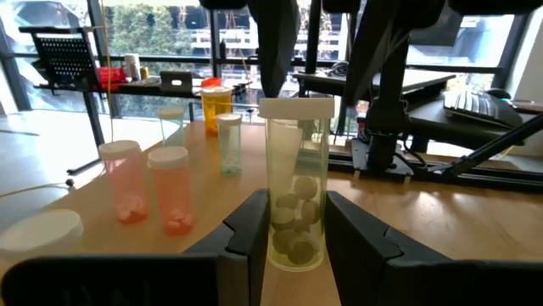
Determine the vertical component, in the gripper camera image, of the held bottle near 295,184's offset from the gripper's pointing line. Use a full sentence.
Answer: To bring the jaws onto the held bottle near 295,184 vertically in the wrist view, the gripper should travel 13 mm up.
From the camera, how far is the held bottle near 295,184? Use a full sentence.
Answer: The camera sees the held bottle near 295,184 at a depth of 97 mm.
